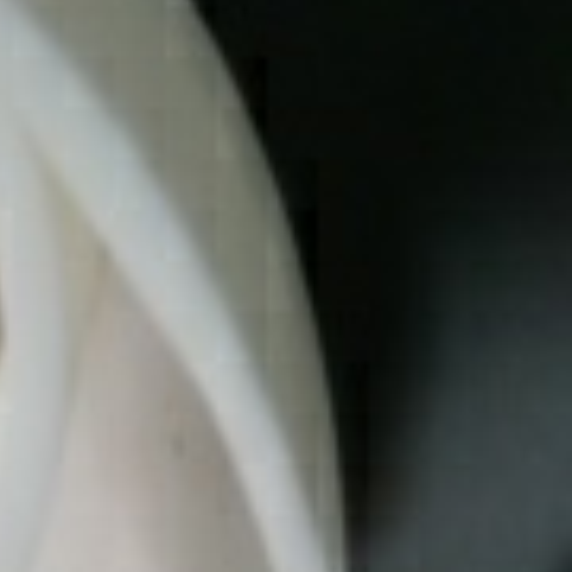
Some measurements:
Q1. Tell me how far into the scene the point at (327,244) sits, measured from the camera. Answer in centimeters. Digits only.
A1. 9.3

Q2. quick q: the point at (568,549) under 7 cm from the cam?
A2. No.

Q3. How far is the point at (498,181) from where the picture was taken in centimeters? Digits only.
A3. 9.3

Q4. the point at (473,320) further than 4.2 cm from cam
A4. Yes.

Q5. For this image, determine the depth of the point at (257,162). Answer in centimeters. Digits only.
A5. 8.8

Q6. camera to the point at (556,403) distance pls
Answer in centimeters. Digits only.
A6. 9.7

Q7. Tell me the distance from the viewpoint to the point at (244,104). Answer in centimeters. Digits only.
A7. 9.0

